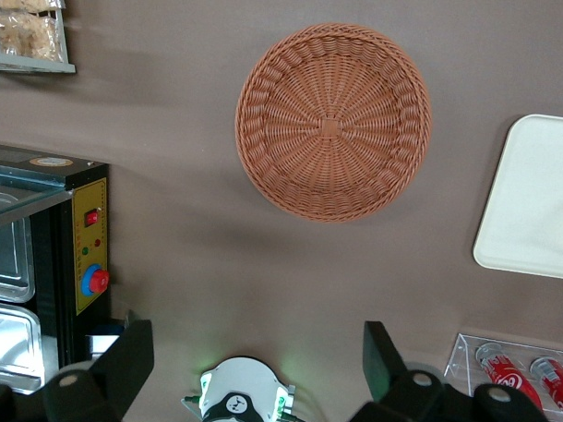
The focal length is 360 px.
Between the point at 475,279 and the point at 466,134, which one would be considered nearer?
the point at 466,134

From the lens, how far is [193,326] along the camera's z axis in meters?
0.734

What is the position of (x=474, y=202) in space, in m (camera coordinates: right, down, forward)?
(0.328, -0.014, 0.600)

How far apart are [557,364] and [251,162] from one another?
2.226 ft

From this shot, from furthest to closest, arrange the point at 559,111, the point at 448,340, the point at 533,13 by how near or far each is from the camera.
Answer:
the point at 448,340 > the point at 559,111 > the point at 533,13

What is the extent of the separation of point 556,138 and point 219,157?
1.793 ft

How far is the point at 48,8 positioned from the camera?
0.552 meters

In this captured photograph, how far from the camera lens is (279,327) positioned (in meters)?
0.714

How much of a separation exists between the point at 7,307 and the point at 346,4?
758mm

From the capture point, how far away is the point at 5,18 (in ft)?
1.836

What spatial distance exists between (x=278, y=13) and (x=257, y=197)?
29.5 cm

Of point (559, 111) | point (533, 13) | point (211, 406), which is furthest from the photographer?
point (211, 406)

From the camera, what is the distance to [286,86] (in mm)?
564

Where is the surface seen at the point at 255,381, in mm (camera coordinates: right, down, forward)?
(-51, 329, 687)

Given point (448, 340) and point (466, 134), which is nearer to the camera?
point (466, 134)

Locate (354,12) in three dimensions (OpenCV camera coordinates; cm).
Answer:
(11.0, -29.9, 53.4)

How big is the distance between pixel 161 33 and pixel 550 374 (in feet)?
2.970

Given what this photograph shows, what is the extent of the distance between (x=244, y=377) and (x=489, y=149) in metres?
0.598

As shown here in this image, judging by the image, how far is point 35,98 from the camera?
0.626 metres

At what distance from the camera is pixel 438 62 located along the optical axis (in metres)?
0.542

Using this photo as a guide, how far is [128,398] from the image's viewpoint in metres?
0.128

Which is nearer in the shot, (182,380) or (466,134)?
(466,134)

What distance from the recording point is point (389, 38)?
21.24 inches
